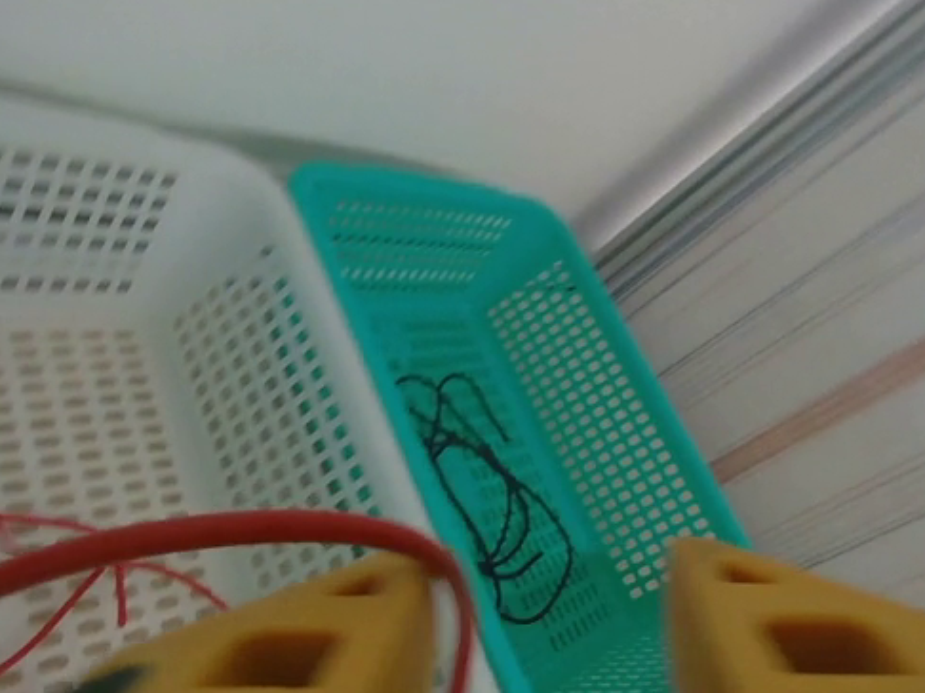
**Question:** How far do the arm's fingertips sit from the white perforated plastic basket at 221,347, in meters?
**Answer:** 0.33 m.

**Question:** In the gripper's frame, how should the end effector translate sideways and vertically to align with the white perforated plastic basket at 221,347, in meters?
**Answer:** Left: 0.17 m, down: 0.12 m.

